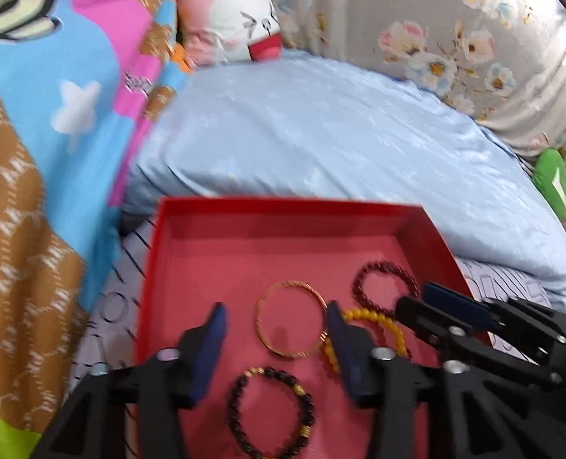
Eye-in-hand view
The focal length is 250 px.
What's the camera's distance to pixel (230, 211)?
about 19.2 cm
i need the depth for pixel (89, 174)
about 15.9 cm
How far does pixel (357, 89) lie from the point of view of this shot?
about 55.8 cm
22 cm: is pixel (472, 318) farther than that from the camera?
no
